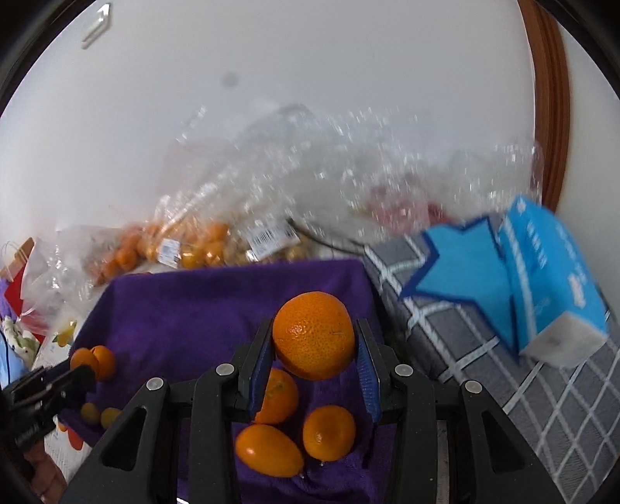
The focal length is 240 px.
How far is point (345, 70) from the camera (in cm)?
24.3
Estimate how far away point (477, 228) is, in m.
0.209
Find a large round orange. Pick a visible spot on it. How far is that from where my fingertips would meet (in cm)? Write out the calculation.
Where the fingertips would meet: pixel (316, 329), depth ≈ 12.9 cm
Large round orange: pixel (313, 328), depth ≈ 9.4 cm
Forward = object depth - fingertip depth = 9.4 - 12.9 = -3.5 cm
Right of the fingertips ≈ -0.2 cm
Down from the fingertips ≈ -1.1 cm
Straight-line distance = √(forward² + right² + down²) = √((-3.5)² + (-0.2)² + (-1.1)²) = 3.7 cm
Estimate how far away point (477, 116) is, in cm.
25.6
